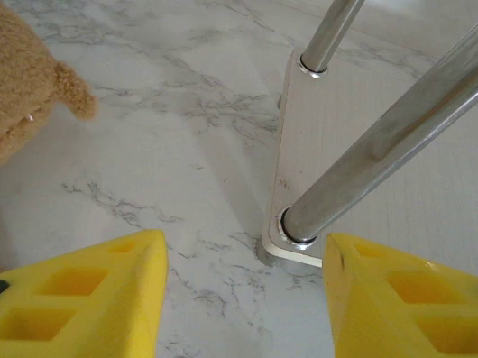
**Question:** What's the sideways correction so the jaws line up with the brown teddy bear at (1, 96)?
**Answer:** left by 15.4 cm

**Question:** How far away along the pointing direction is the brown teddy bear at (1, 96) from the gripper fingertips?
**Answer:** 13.2 cm

